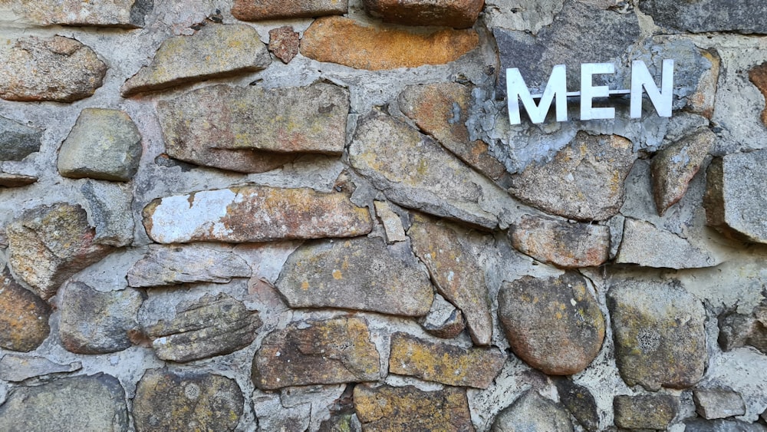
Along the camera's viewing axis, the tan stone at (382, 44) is 1.28 m out.
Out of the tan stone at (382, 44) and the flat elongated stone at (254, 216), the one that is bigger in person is the flat elongated stone.
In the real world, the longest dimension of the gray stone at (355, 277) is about 0.25 m.
